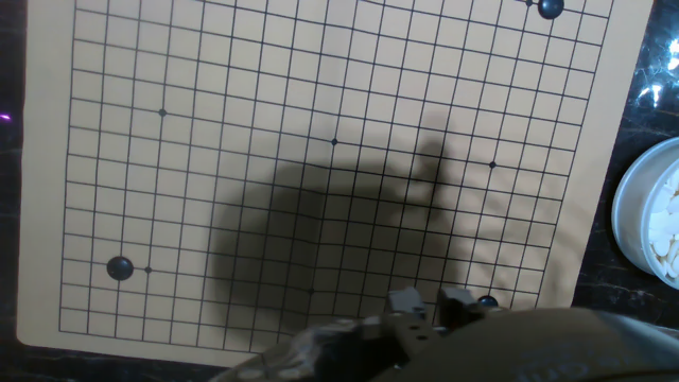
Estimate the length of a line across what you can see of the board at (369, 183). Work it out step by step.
Physical size: about 49.5 cm
Edge pixels: (23, 183), (602, 183)
Size in pixels = 602 - 23 = 579 px
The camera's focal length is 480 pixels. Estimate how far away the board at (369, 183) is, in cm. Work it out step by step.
Depth = focal length * physical size / size in pixels = 480 * 49.5 / 579 = 41.0 cm
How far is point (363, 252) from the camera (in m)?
0.43
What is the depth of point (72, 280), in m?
0.41
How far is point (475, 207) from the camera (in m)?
0.43
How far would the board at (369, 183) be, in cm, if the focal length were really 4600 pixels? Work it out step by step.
Depth = focal length * physical size / size in pixels = 4600 * 49.5 / 579 = 393.3 cm
